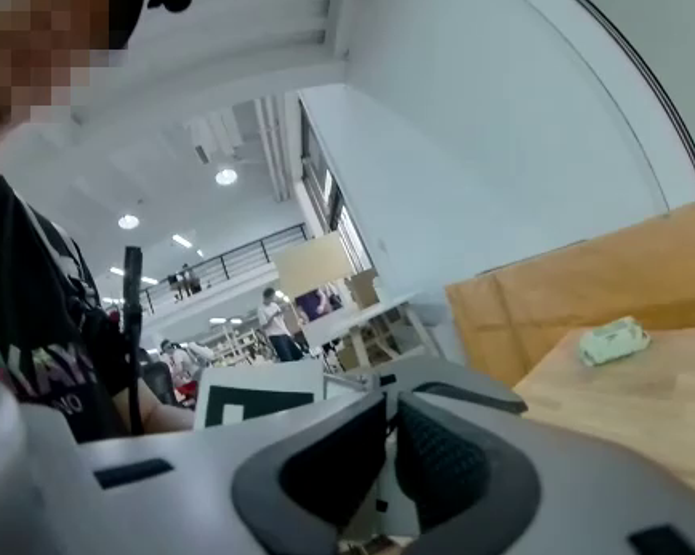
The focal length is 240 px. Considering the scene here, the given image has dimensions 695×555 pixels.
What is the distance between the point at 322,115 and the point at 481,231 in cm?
219.6

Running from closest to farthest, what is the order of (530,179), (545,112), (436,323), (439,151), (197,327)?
(545,112) < (530,179) < (439,151) < (436,323) < (197,327)

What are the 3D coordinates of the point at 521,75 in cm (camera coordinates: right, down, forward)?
(51.7, -64.2, 49.4)

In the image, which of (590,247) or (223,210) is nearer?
(590,247)

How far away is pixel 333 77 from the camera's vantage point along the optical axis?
1476mm

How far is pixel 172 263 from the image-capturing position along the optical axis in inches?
207.13

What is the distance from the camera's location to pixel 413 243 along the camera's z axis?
5.160 feet

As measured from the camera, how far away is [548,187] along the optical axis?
0.586 meters

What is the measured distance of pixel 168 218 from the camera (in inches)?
193.22

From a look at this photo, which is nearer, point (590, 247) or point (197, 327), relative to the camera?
point (590, 247)

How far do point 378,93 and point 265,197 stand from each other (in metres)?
4.961

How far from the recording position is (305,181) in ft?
19.363

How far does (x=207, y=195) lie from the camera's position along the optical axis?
5093 millimetres

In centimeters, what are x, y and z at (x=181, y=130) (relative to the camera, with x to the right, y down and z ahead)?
(-310.3, -261.5, 364.5)

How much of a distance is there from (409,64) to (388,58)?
0.656ft

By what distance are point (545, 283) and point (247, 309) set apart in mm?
5636

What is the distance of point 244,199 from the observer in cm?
549.0

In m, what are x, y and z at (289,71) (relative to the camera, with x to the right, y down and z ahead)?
(-0.439, -1.369, 1.323)

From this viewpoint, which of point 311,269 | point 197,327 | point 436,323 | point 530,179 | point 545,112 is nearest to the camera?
point 545,112

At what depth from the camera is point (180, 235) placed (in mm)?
5155

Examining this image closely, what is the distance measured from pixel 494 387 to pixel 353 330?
1.200 meters

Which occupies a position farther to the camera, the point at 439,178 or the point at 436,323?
the point at 436,323

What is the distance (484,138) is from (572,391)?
884 mm
